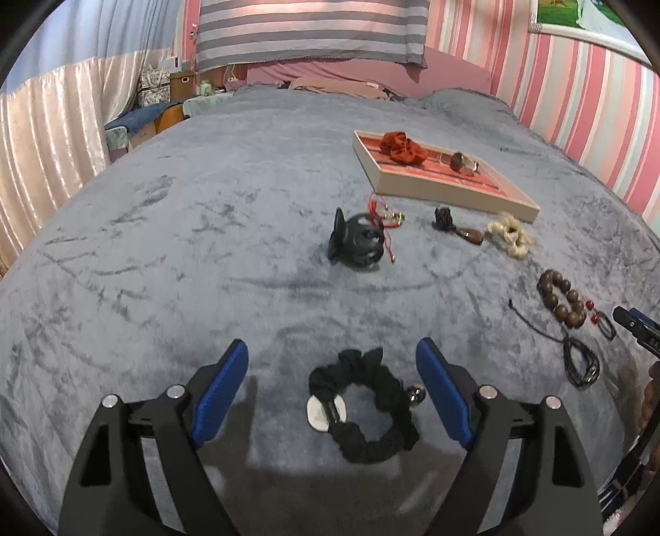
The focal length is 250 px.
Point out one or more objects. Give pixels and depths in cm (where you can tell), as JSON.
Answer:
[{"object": "black scrunchie", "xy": [365, 405], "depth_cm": 13.7}, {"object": "dark cord", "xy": [458, 229]}, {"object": "red string bracelet", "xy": [385, 217]}, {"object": "cream scrunchie", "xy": [510, 232]}, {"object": "black cord", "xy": [581, 363]}]

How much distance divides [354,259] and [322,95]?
53.52 inches

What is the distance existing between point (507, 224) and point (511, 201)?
92 millimetres

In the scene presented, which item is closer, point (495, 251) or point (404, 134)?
point (495, 251)

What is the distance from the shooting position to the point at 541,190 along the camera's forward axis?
0.538m

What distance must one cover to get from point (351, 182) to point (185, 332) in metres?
0.288

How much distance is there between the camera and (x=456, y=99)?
1.283 meters

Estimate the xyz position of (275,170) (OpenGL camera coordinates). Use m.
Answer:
(-0.083, 0.151, -0.355)

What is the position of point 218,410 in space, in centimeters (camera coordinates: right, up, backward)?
(-4.0, -5.0, -7.4)

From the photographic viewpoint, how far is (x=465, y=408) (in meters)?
0.066

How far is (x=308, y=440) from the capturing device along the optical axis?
119 mm

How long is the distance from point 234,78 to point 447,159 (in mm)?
1873

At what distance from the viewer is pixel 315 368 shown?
154 mm

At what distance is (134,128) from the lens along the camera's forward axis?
1.042 meters

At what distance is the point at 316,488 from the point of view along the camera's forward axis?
98mm

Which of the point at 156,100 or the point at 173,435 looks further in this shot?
the point at 156,100

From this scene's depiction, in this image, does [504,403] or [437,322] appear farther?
[437,322]

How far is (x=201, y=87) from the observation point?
150.4cm
